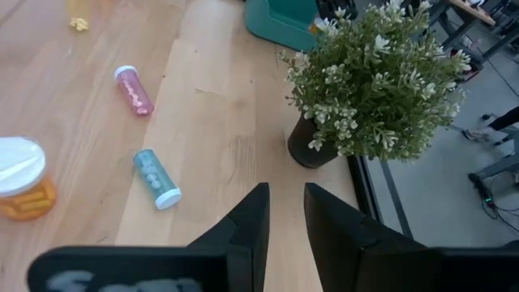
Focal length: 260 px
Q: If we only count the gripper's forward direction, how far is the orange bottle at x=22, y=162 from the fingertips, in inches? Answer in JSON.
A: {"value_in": 2.9}
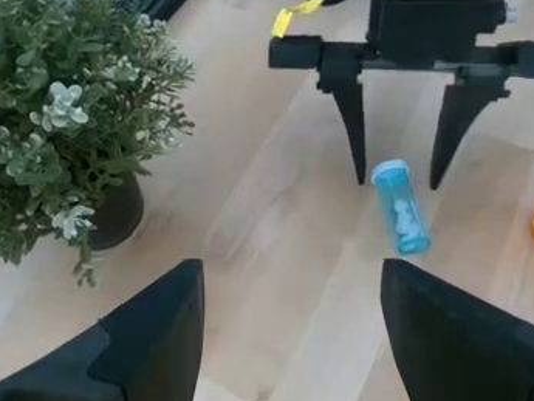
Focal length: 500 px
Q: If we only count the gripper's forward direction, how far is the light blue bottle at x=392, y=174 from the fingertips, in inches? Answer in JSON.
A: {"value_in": 9.1}
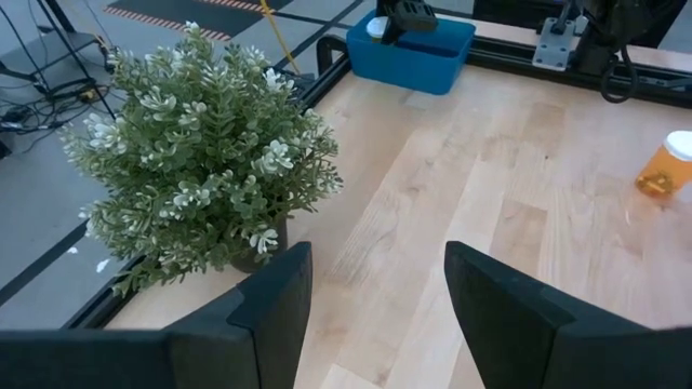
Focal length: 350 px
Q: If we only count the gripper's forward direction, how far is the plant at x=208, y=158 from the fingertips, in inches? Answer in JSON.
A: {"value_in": 5.0}
